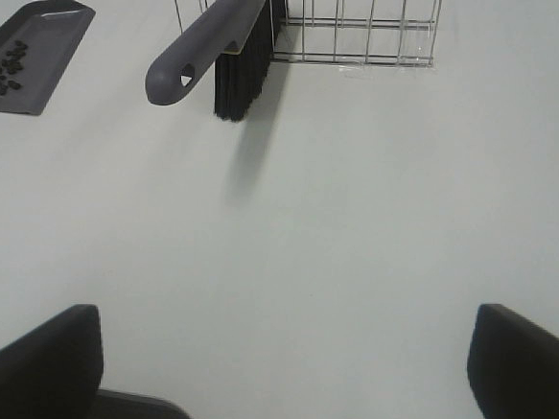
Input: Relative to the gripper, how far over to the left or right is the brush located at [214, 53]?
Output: left 1.9 inches
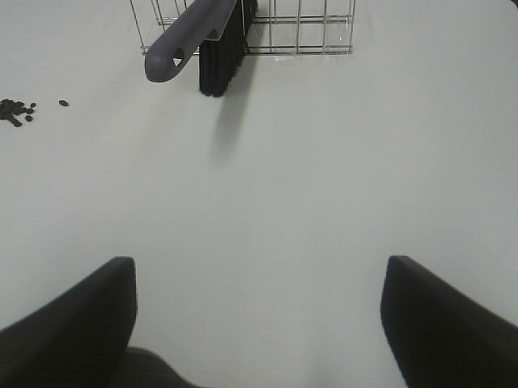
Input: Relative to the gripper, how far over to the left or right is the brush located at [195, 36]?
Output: left 2.2 inches
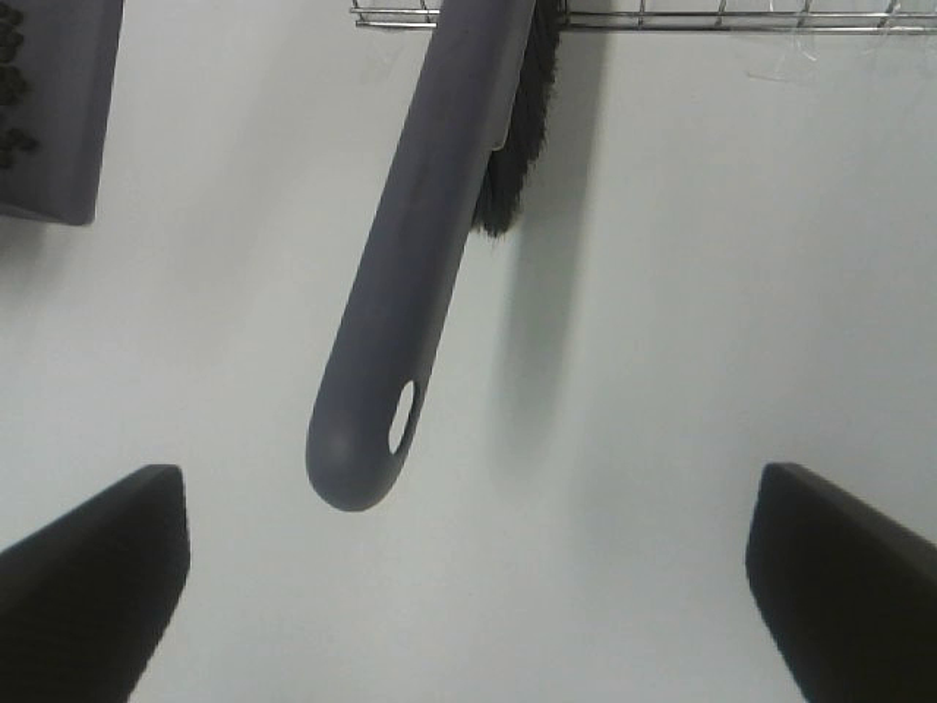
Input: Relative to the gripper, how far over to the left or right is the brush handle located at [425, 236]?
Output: left 0.4 inches
